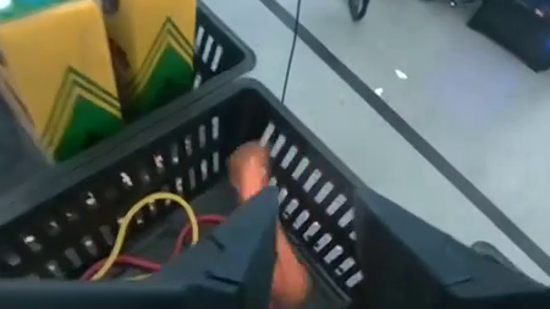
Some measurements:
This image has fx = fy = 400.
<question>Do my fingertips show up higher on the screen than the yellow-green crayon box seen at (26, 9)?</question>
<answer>No</answer>
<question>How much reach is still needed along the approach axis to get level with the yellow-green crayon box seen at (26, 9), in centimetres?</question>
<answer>Roughly 0.9cm</answer>
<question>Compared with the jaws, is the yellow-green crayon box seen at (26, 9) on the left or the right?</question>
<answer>Left</answer>
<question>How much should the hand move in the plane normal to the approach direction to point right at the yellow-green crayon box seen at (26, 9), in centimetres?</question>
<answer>7.7cm left and 5.1cm up</answer>
